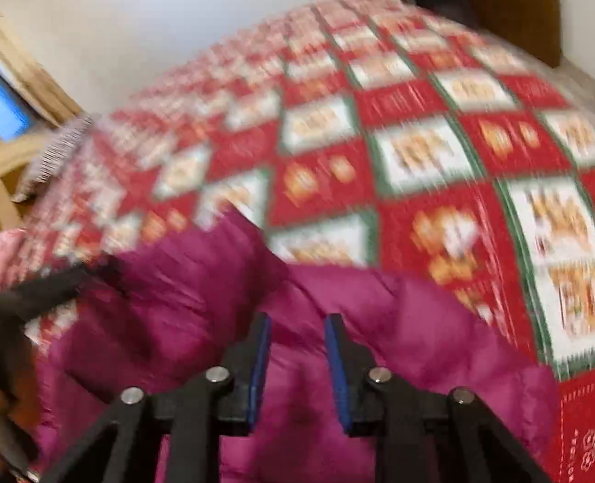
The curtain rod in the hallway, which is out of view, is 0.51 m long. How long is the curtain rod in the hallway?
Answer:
The curtain rod in the hallway is 0.51 m long.
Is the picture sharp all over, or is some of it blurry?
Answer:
Some of it is blurry, especially toward the left side.
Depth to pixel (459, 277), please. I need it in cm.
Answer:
15.8 cm
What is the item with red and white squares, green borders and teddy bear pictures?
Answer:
It is a patterned bed cover or blanket.
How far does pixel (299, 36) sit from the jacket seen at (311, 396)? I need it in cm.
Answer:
73.2 cm
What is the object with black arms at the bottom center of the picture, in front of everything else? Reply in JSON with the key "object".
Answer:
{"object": "gripper"}
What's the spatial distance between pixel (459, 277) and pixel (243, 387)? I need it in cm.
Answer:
14.7 cm
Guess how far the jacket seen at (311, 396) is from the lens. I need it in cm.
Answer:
13.7 cm
